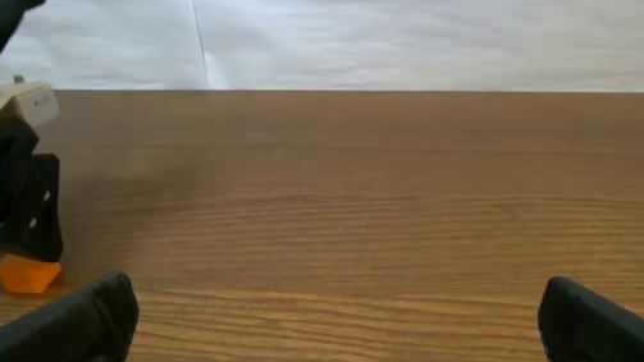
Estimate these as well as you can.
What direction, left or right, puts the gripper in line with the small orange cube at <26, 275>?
Easy: left.
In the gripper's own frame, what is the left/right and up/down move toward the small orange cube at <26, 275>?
Go 233 mm left and 141 mm down.
